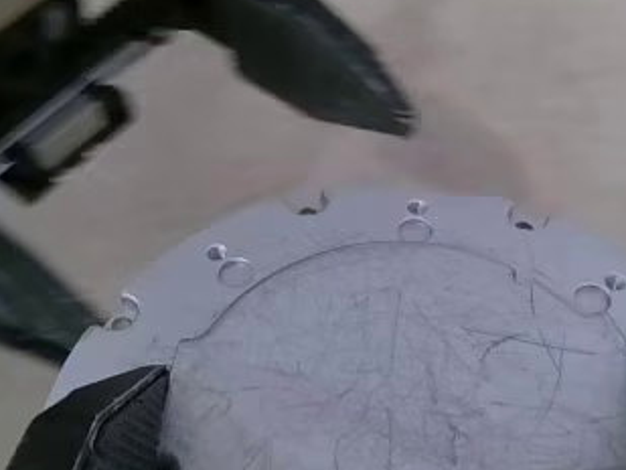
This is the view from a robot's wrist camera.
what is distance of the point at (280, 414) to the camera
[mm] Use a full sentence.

The z-distance from the camera to the point at (280, 414) is 96 millimetres.

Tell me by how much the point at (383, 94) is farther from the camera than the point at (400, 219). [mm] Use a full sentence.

The depth gap between the point at (400, 219) and the farther point at (383, 94) is 38 millimetres.

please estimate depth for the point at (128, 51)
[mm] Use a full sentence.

The distance from the camera to the point at (128, 51) is 188 millimetres.

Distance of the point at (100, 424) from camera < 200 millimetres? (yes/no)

Yes.

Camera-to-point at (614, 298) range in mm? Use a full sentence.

The point at (614, 298) appears at a camera distance of 108 millimetres.

